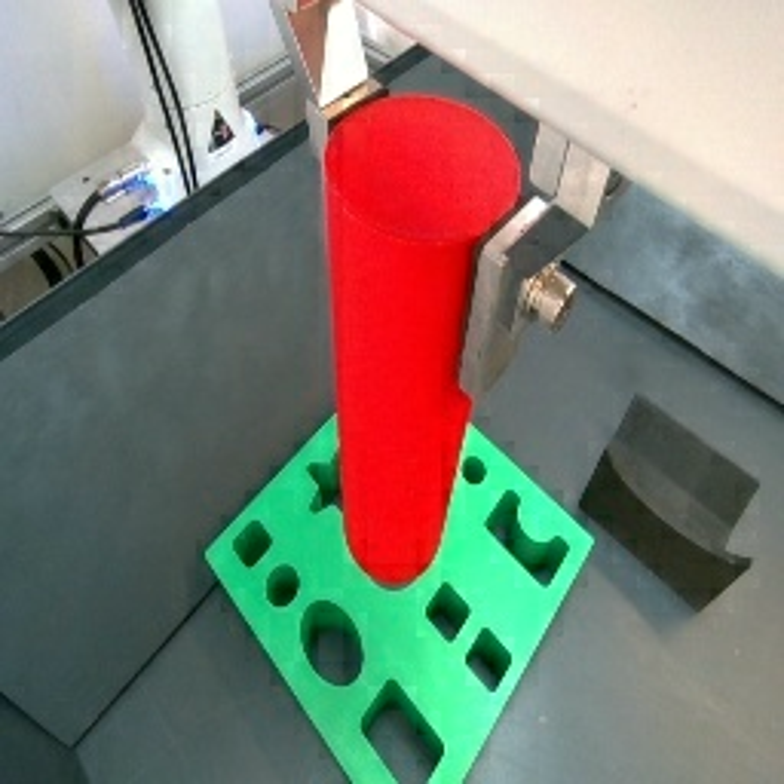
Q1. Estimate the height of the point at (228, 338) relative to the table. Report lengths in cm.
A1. Its height is 10.2 centimeters.

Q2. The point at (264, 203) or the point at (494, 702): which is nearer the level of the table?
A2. It's the point at (494, 702).

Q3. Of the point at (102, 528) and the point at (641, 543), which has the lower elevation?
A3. The point at (641, 543) is lower.

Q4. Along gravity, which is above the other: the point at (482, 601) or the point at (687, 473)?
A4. The point at (482, 601) is higher.

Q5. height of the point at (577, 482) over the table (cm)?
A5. It's 0.0 centimeters up.

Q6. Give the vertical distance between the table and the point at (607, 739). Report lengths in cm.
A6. It's 0.0 centimeters up.

